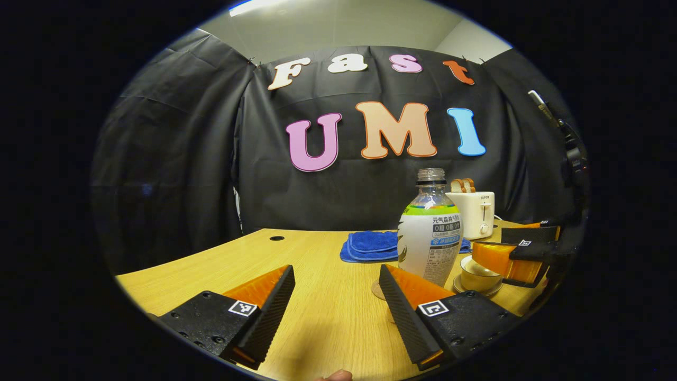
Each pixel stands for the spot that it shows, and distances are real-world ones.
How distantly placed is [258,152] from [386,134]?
610mm

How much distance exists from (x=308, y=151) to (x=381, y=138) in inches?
12.86

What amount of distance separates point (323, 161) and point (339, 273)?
0.53m

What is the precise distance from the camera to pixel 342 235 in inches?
22.37

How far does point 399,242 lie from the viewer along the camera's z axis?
0.450 feet

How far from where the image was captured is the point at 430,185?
0.433 ft

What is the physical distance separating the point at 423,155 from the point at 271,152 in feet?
2.31

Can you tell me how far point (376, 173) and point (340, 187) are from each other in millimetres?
163

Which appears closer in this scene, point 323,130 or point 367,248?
point 367,248

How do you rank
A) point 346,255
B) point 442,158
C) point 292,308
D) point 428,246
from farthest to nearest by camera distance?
point 442,158, point 346,255, point 292,308, point 428,246

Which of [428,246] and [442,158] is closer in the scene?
[428,246]

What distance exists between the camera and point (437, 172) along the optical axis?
131mm

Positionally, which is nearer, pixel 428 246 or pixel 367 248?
pixel 428 246

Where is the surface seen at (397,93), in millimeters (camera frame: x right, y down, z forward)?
(300, -579, 690)

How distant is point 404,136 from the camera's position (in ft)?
2.25

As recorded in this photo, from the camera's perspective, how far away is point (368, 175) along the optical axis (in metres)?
0.69

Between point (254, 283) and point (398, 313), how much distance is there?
0.10m

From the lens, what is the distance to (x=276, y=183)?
0.73 m

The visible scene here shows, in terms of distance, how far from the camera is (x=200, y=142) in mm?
648

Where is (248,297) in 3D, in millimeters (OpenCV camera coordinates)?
(-57, 74, 76)

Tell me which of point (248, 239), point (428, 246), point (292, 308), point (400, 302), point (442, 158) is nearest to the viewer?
point (400, 302)

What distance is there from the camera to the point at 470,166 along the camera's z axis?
2.166 ft

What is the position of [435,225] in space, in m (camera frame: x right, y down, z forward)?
(0.071, 0.026, 0.109)
